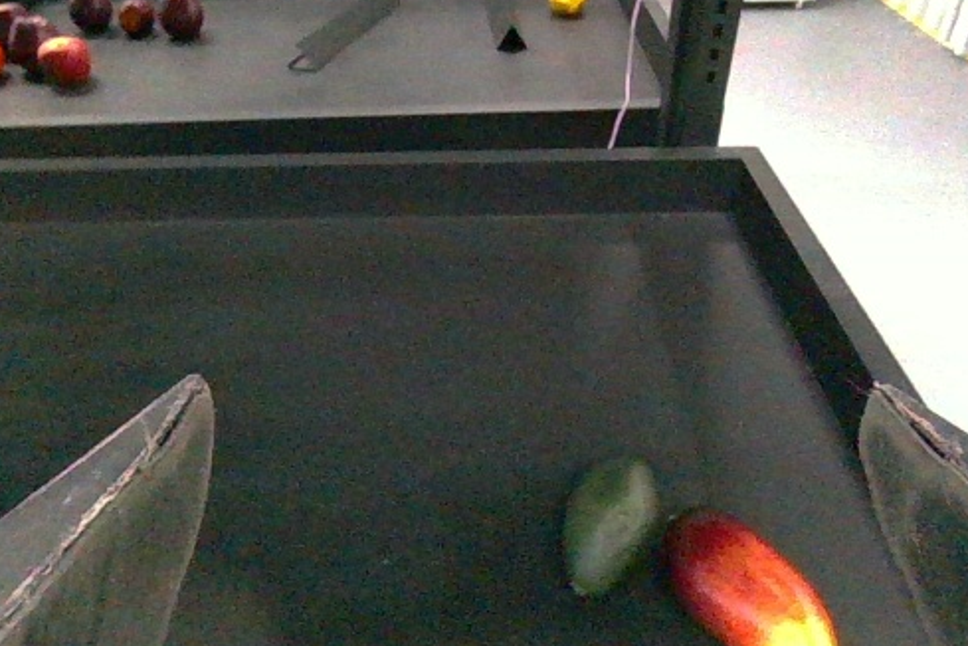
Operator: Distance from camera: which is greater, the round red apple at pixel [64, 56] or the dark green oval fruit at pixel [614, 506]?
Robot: That would be the round red apple.
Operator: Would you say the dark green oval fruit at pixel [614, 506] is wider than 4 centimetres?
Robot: yes
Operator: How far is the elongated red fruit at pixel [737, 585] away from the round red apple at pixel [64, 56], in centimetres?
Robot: Approximately 118 centimetres.
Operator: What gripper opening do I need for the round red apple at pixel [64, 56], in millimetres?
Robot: Just about 76 millimetres.
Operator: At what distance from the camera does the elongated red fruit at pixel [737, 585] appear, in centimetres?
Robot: 45 centimetres.
